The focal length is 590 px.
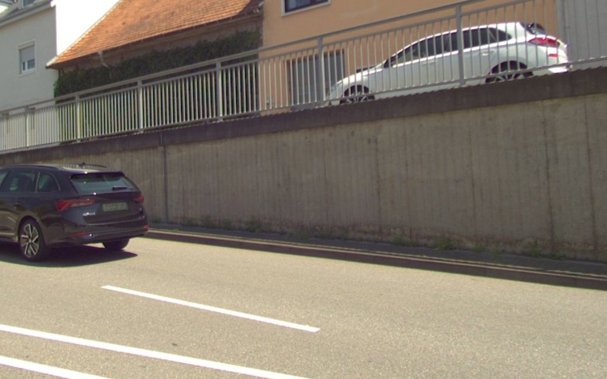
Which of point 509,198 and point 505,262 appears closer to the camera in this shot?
point 505,262

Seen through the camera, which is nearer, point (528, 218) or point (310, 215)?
point (528, 218)

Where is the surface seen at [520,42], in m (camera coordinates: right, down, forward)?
(3.43, -2.32, 10.00)

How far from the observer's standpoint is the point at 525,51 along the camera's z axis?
9.42 metres

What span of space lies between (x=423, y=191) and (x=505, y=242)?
1371 millimetres

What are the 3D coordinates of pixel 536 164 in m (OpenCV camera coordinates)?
(3.17, -0.36, 8.75)

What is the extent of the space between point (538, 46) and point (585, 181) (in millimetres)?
2495

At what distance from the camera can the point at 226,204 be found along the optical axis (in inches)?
463

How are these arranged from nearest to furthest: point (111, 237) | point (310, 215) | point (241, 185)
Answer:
point (111, 237) → point (310, 215) → point (241, 185)

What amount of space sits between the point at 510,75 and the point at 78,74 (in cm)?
1944

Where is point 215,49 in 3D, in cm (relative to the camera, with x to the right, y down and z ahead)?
(-314, -481, 2045)

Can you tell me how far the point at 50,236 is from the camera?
26.7ft

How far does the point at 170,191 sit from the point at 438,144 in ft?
13.7

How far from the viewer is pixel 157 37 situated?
69.9 ft

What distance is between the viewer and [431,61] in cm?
1063

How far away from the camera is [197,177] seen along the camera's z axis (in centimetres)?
1218

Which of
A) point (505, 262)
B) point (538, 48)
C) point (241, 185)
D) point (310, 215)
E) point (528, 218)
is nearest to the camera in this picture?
point (505, 262)

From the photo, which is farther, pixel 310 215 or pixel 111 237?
pixel 310 215

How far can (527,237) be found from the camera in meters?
8.83

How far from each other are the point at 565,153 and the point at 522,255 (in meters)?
1.47

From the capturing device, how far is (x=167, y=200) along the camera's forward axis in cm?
822

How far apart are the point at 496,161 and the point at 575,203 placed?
1136 mm

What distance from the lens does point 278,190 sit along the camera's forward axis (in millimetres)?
11090
